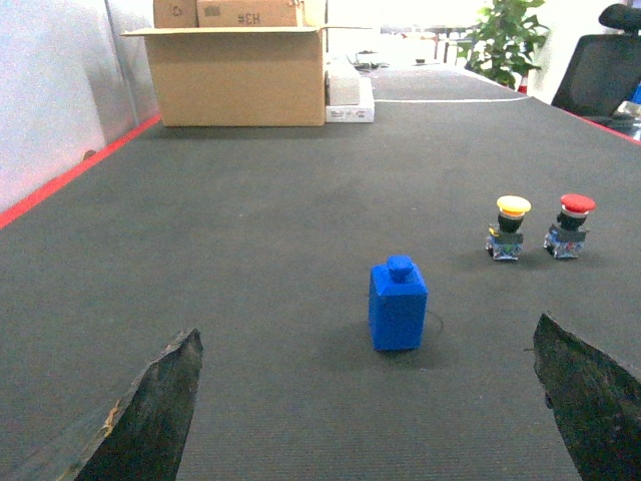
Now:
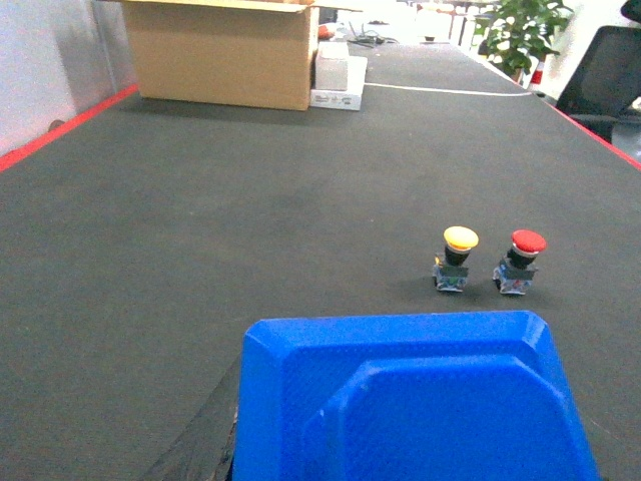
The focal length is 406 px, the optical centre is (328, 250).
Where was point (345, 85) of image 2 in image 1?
[357, 100]
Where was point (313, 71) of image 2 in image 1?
[327, 89]
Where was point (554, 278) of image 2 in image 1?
[601, 241]
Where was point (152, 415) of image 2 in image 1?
[254, 382]
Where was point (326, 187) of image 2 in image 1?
[361, 186]
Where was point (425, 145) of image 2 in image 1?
[443, 145]
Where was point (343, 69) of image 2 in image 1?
[354, 86]
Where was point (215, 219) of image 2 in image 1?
[265, 219]
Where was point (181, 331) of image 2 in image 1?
[261, 311]
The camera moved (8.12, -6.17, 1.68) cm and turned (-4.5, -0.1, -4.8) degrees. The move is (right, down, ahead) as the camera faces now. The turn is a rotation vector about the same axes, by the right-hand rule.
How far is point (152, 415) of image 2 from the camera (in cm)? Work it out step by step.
In image 1: (254, 382)
Lens distortion: small
Without the rotation = (254, 382) rotated by (4.5, 0.1, 4.8) degrees = (247, 341)
Shift in x = 247 - 152 = 95 px
Pixels from centre = 247 - 328 = -81 px
Depth = (focal length * move right - pixels from centre * move ahead) / shift = (406 * 8.12 - (-81) * 1.68) / 95 = (3296.72 - (-136.08)) / 95 = 3432.8 / 95 = 36.1 cm
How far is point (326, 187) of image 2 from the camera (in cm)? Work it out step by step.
In image 1: (361, 186)
Lens distortion: small
Without the rotation = (361, 186) rotated by (4.5, 0.1, 4.8) degrees = (369, 156)
Shift in x = 369 - 326 = 43 px
Pixels from centre = 369 - 328 = 41 px
Depth = (focal length * move right - pixels from centre * move ahead) / shift = (406 * 8.12 - 41 * 1.68) / 43 = (3296.72 - 68.88) / 43 = 3227.84 / 43 = 75.1 cm
